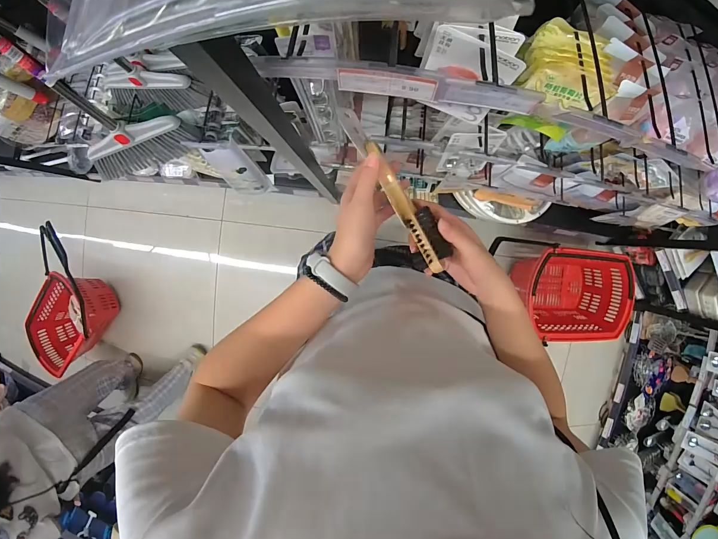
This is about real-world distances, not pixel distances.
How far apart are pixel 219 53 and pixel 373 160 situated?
0.62 m

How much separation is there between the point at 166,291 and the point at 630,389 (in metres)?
2.38

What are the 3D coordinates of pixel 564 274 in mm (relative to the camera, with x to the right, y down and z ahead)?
(954, 31, 1514)

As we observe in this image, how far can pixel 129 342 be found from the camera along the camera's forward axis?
1.63 meters

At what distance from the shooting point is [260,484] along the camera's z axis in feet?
0.59

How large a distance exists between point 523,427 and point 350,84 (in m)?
0.34

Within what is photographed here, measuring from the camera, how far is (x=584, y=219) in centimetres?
125.4

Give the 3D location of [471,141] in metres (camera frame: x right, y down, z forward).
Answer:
(0.199, -0.225, 0.599)

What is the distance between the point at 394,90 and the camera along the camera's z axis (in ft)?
1.05

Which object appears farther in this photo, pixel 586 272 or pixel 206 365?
pixel 586 272

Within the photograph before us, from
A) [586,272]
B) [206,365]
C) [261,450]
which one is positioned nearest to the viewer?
[261,450]

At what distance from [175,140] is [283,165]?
1.957 feet

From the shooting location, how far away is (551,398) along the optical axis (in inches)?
15.68

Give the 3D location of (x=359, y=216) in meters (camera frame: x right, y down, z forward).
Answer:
(0.000, -0.052, 0.358)

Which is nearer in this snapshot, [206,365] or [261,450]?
[261,450]

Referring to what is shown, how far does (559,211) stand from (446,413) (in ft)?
4.14

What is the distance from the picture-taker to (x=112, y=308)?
146.1cm

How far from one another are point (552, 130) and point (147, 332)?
1848 mm

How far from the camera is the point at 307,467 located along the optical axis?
0.19m

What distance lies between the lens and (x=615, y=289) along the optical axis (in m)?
1.23

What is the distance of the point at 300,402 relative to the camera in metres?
0.24

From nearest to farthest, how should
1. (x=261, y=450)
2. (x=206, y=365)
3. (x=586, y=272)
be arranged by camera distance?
(x=261, y=450)
(x=206, y=365)
(x=586, y=272)
